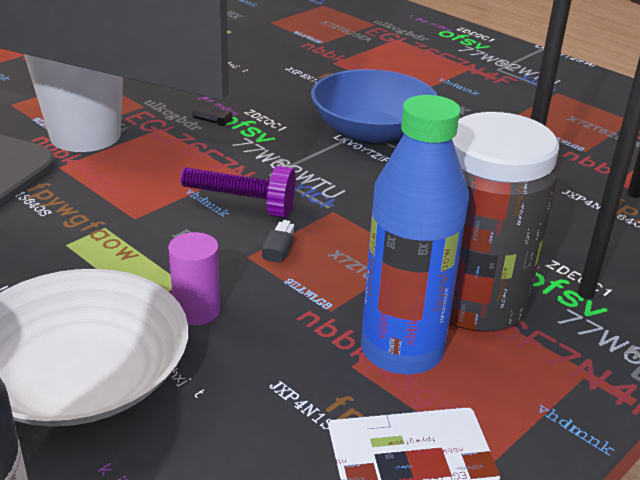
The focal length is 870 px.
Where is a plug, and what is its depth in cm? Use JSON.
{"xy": [278, 242], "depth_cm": 62.3}
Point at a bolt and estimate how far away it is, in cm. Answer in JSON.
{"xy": [248, 187], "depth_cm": 66.5}
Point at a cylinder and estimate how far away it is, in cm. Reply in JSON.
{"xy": [195, 276], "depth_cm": 54.3}
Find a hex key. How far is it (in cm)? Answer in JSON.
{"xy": [213, 116], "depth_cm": 79.5}
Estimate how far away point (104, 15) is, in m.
0.53
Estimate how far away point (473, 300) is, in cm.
55.0
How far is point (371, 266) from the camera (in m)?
0.51
